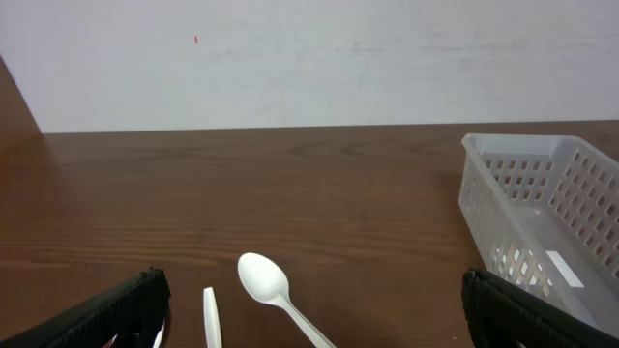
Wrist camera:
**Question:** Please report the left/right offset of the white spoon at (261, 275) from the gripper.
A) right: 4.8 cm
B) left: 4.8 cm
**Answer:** B

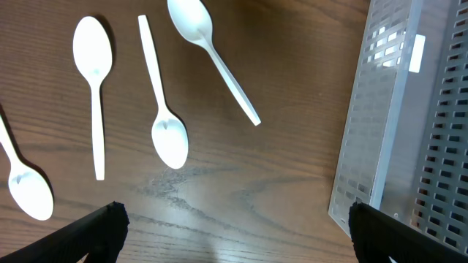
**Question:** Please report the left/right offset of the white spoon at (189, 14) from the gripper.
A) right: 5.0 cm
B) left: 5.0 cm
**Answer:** B

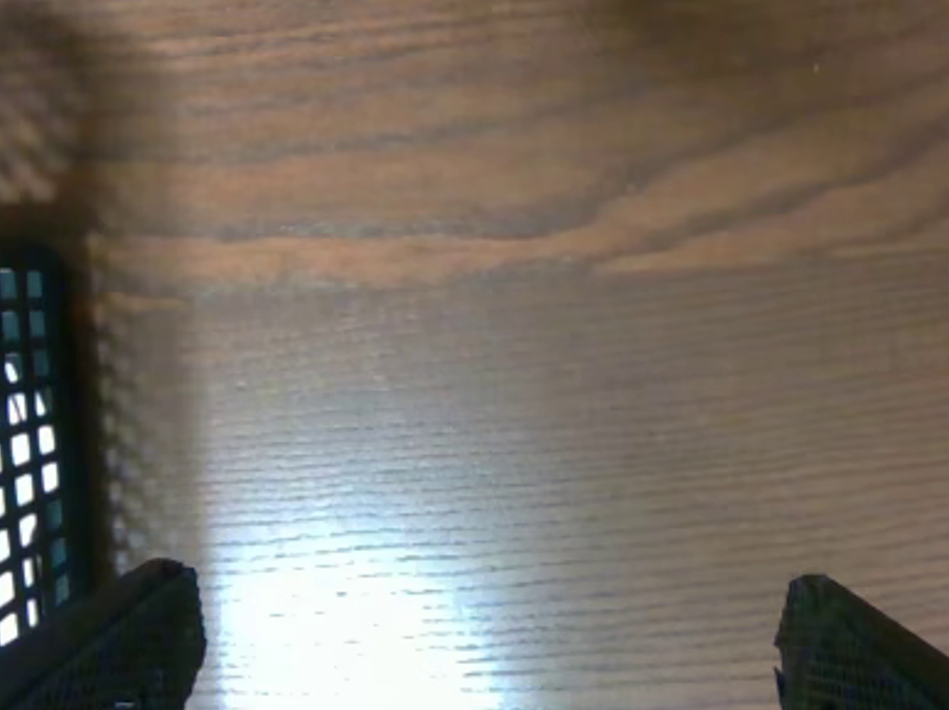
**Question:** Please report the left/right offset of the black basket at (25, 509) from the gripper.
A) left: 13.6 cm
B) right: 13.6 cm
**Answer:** A

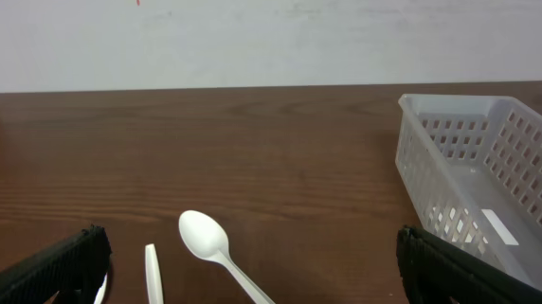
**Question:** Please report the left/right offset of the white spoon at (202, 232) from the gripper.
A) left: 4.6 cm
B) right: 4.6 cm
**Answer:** A

